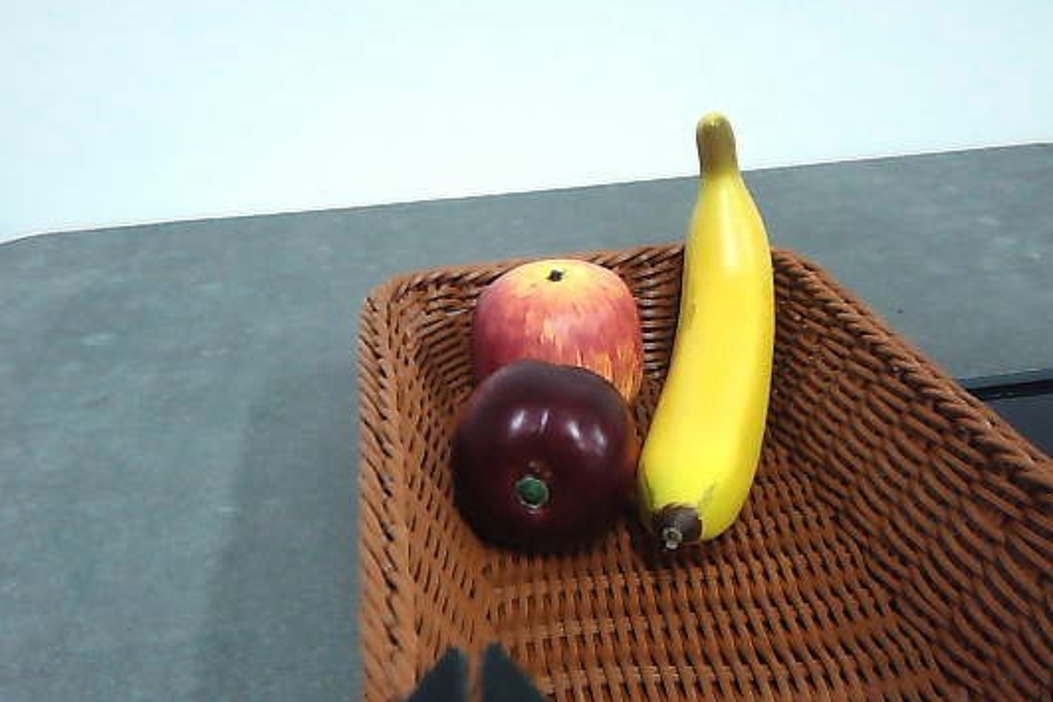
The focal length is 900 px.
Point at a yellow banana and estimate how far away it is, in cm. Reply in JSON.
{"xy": [701, 455], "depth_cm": 29.7}
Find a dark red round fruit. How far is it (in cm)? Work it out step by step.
Position in the image: (546, 447)
Edges: (545, 361), (545, 548)
Apparent span = 548 - 361 = 187 px
Real span ≈ 6.4 cm
Depth = focal length * real span / apparent span = 900 * 6.4 / 187 = 30.8 cm
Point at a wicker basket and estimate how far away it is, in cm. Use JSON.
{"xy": [859, 665], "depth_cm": 26.8}
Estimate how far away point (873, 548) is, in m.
0.305
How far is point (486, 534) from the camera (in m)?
0.313
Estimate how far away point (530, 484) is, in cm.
29.2
